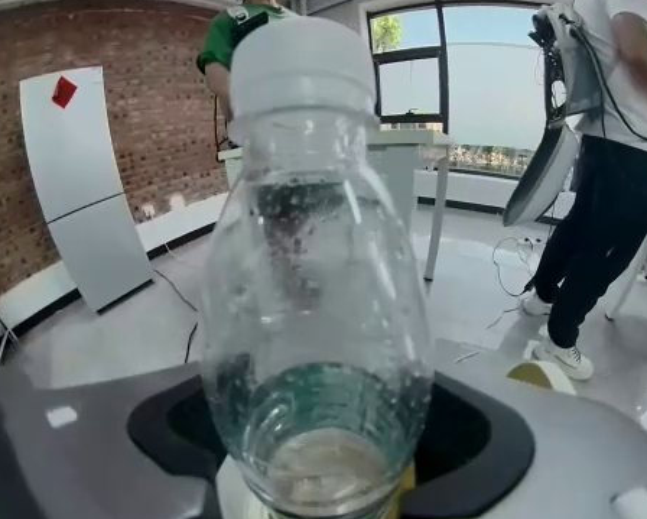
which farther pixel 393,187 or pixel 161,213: Pixel 161,213
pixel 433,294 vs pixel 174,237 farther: Pixel 174,237
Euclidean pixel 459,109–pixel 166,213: 3.35 meters
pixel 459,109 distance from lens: 1.96 meters
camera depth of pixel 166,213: 1.78 meters
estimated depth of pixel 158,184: 1.64 meters
